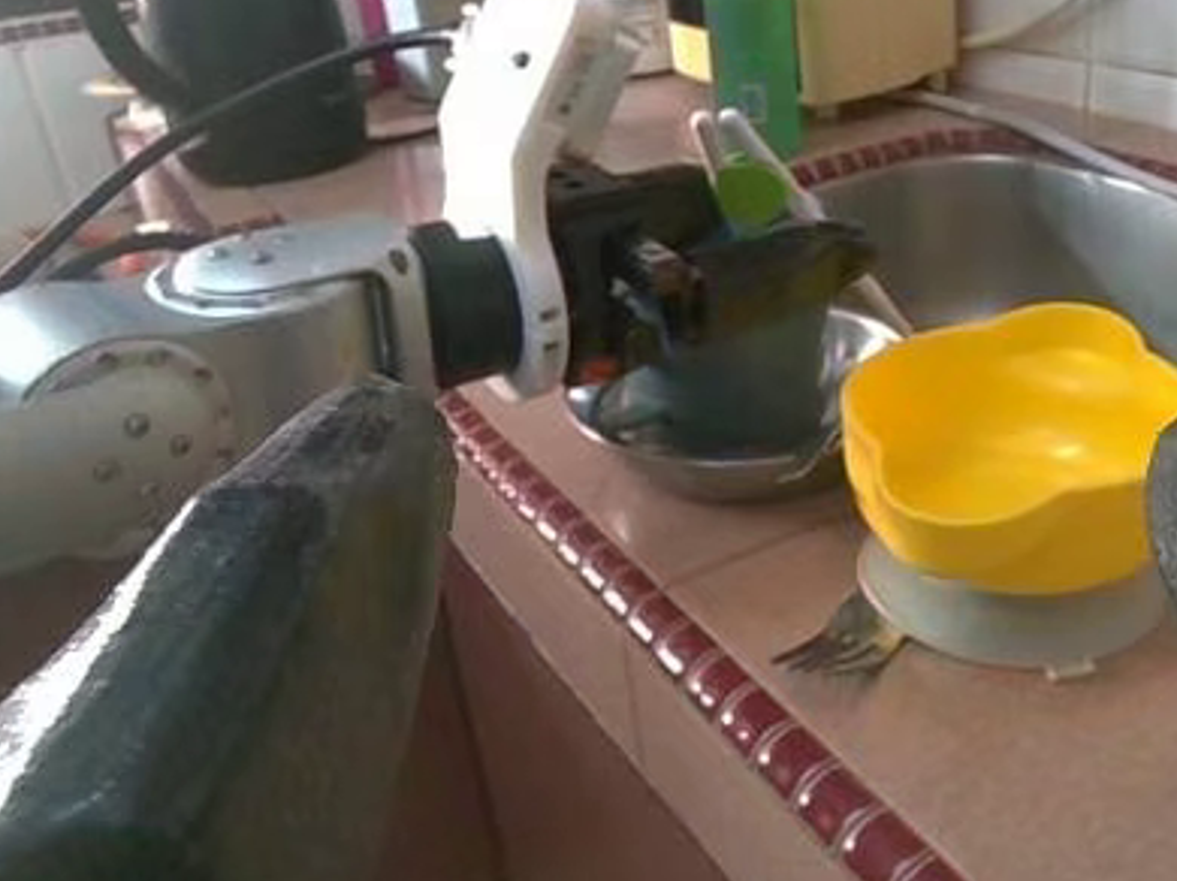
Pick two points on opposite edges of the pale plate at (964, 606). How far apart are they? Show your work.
Real size ~ 8.7 cm
Endpoints: (860, 594), (1147, 628)
Apparent size = sqrt((1147 - 860)**2 + (628 - 594)**2) = 289 px
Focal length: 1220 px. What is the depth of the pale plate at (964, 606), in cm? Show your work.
Depth = focal length * real size / apparent size = 1220 * 8.7 / 289 = 36.7 cm
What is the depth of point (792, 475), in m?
0.443
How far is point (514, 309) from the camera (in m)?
0.337
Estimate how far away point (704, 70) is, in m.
1.033
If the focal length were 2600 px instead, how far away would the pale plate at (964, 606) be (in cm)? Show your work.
Depth = focal length * real size / apparent size = 2600 * 8.7 / 289 = 78.3 cm
